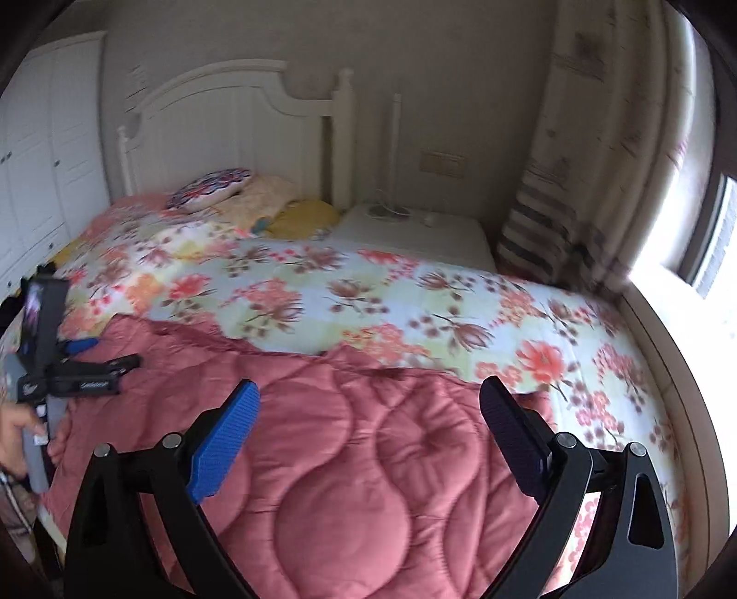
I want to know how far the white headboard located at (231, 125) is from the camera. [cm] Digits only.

95.2

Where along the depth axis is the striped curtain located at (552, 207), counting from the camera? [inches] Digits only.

25.6

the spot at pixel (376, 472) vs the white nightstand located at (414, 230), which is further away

white nightstand located at (414, 230)

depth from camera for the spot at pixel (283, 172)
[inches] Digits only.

41.7

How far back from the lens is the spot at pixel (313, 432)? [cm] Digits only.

16.8

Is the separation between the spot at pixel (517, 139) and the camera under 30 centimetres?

Nope

